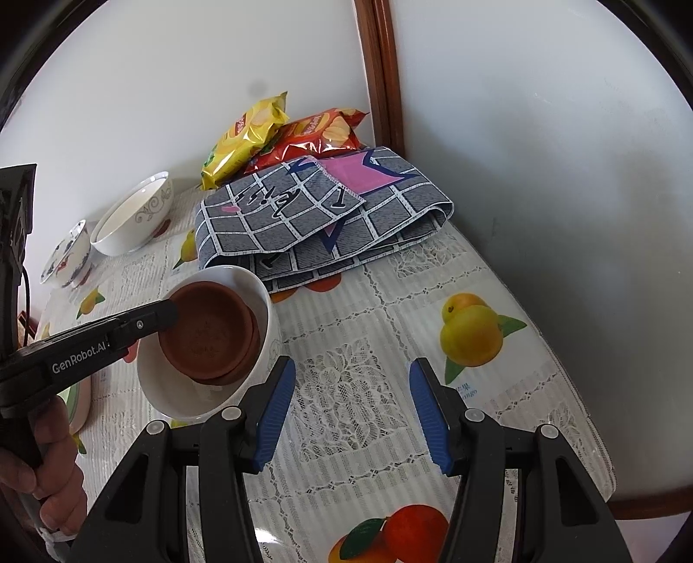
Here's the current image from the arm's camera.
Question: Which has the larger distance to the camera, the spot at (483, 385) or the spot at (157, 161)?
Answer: spot at (157, 161)

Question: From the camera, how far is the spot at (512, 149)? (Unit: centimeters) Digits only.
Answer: 25.9

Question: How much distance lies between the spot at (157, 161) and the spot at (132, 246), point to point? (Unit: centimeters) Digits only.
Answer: 21.2

